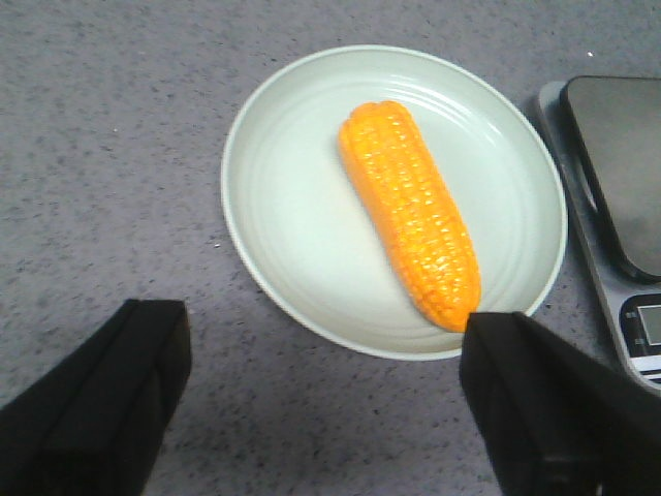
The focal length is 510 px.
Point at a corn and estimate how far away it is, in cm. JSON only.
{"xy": [396, 178], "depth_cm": 26.9}
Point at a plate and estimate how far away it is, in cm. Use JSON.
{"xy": [302, 231], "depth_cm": 28.3}
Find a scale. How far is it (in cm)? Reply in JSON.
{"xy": [600, 121], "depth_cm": 32.2}
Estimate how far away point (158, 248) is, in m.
0.268
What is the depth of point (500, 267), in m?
0.294
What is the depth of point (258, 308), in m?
0.262
